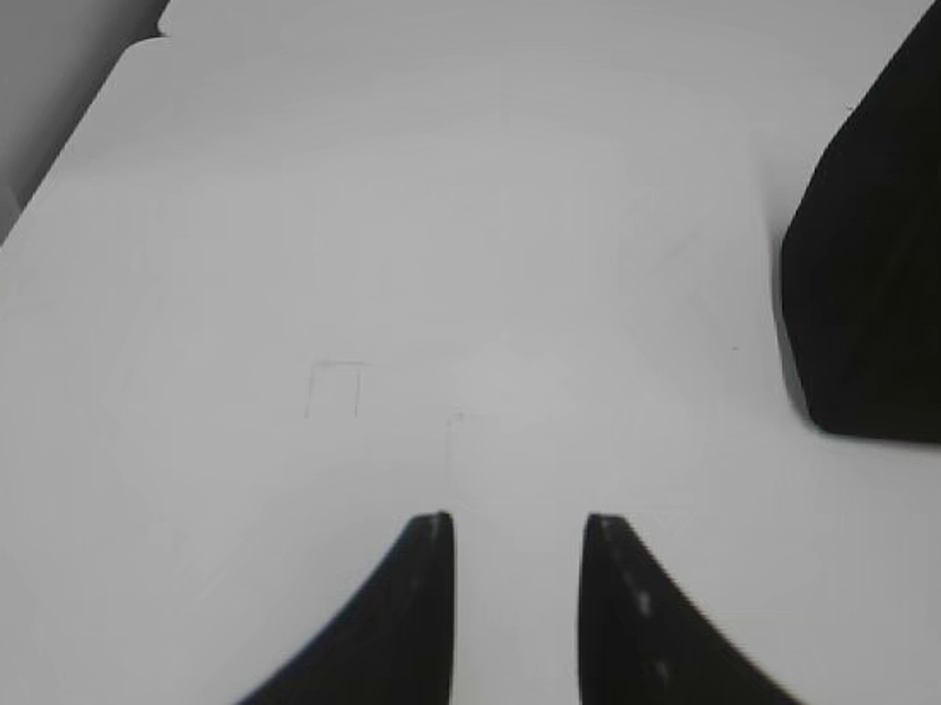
lateral move to align with the black bag at (x=911, y=258): right by 16.3 cm
fingers to the black bag at (x=911, y=258) forward along the approach axis: 23.7 cm
